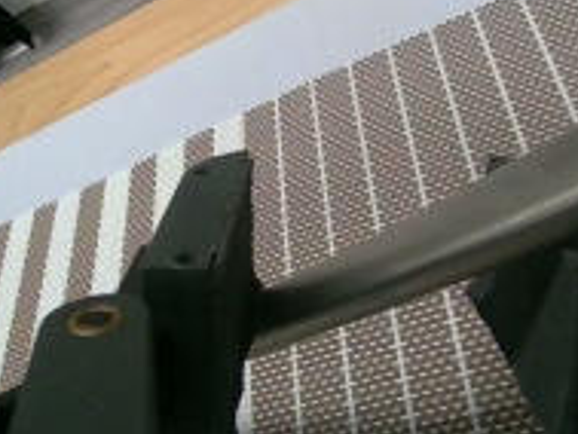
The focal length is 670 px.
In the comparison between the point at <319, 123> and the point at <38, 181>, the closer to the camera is the point at <319, 123>.
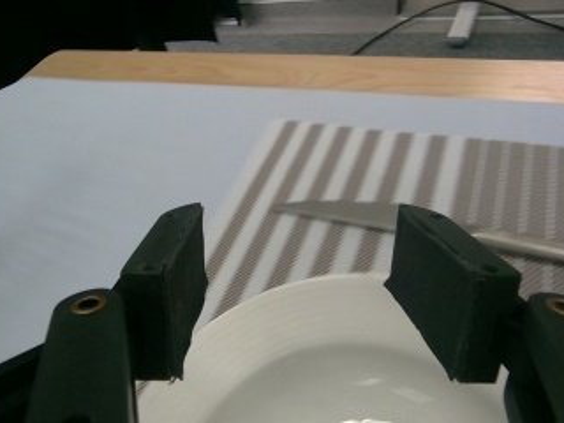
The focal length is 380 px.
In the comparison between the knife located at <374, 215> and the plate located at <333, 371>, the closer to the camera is the plate.
